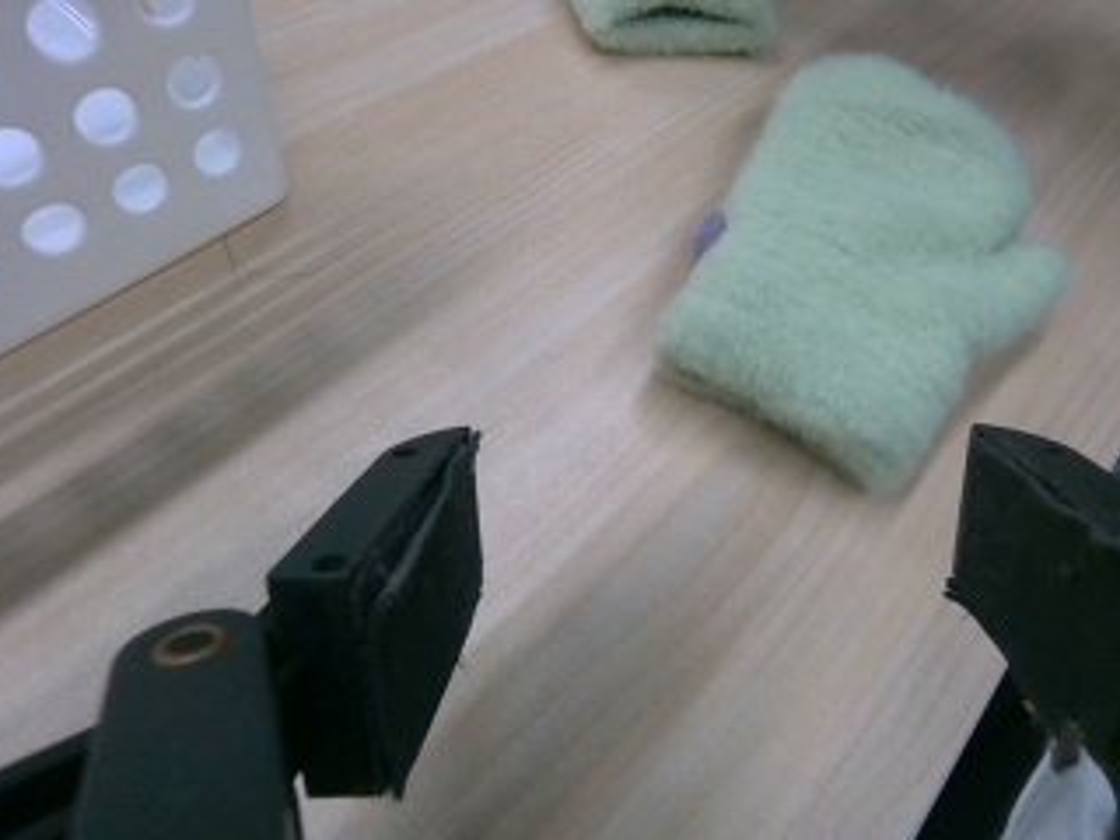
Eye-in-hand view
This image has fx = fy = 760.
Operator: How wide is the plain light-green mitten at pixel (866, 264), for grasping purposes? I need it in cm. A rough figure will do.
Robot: About 7 cm.
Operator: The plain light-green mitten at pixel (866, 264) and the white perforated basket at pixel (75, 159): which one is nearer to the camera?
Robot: The white perforated basket.
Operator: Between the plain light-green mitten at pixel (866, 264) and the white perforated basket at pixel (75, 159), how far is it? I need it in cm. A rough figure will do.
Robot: About 14 cm.
